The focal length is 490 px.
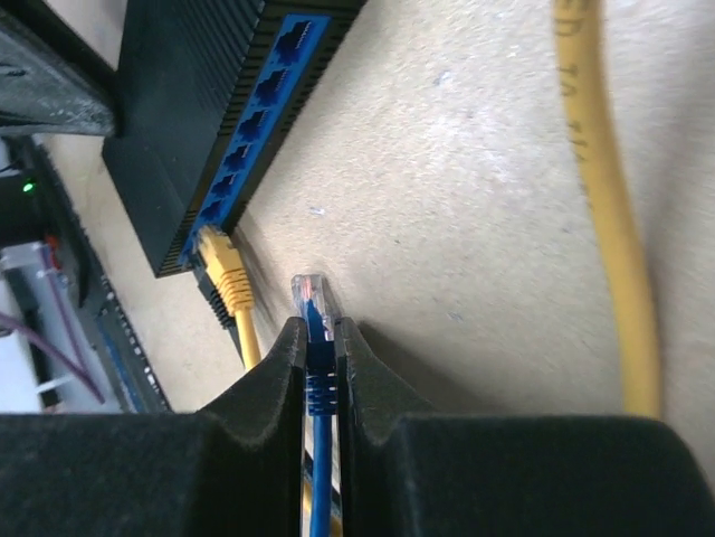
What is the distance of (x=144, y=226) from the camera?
19.2cm

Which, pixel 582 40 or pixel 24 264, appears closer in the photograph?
pixel 582 40

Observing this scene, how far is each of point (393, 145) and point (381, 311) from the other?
47mm

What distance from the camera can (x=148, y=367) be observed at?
341mm

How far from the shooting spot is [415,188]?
120 mm

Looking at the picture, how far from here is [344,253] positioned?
147 millimetres

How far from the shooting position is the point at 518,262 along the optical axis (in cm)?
10.5

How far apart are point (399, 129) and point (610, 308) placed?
0.201 feet

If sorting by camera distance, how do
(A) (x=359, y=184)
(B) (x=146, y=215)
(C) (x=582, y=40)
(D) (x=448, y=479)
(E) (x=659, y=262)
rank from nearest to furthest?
1. (D) (x=448, y=479)
2. (C) (x=582, y=40)
3. (E) (x=659, y=262)
4. (A) (x=359, y=184)
5. (B) (x=146, y=215)

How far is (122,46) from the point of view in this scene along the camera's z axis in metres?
0.167

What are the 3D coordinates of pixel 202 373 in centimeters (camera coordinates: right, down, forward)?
(-8.6, 5.8, 26.4)

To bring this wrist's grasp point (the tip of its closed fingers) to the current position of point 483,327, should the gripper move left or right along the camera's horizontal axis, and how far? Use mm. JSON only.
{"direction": "right", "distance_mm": 41}

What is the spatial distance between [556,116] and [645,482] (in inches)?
2.97

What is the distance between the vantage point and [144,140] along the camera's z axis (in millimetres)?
172

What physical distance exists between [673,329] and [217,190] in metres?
0.132

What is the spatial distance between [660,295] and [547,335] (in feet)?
0.077

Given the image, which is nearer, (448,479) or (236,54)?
(448,479)

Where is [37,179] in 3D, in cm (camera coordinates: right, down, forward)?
(-28.1, -7.8, 40.6)

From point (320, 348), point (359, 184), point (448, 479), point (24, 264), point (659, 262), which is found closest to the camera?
point (448, 479)

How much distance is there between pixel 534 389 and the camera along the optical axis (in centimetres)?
11.0

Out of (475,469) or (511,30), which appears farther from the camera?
(511,30)

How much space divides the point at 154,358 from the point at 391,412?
292 mm

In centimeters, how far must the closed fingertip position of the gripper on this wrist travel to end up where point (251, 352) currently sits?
3.3

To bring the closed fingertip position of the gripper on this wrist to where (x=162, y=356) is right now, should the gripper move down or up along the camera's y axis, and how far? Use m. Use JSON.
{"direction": "down", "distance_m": 0.030}

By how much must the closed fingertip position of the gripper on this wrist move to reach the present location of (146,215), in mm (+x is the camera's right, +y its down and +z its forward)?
(-72, -49, 39)

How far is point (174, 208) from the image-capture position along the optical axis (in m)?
0.167

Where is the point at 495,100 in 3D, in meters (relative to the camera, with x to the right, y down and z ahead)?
(0.028, -0.034, 0.100)
